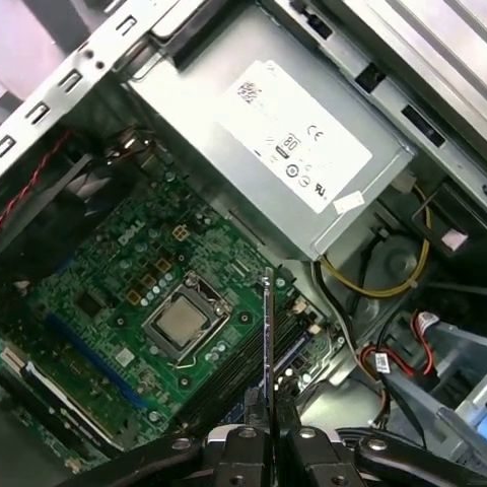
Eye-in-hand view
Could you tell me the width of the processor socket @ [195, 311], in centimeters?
Roughly 6.6 centimeters.
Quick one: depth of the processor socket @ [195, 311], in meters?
Roughly 0.339 meters.
